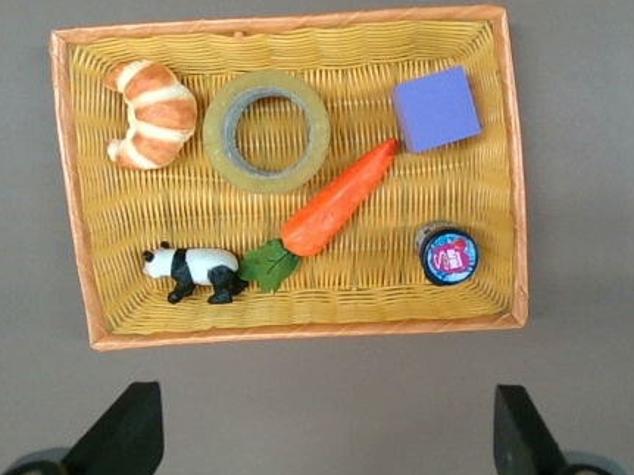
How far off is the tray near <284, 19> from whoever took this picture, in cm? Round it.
Somewhere near 48 centimetres.
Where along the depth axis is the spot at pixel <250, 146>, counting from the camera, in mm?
The spot at pixel <250, 146> sits about 559 millimetres away.
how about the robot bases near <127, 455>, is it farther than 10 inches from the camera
no
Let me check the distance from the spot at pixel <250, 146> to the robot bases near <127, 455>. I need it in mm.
I get 446 millimetres.
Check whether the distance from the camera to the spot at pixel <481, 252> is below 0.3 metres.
no
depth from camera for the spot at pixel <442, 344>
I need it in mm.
About 573 millimetres.
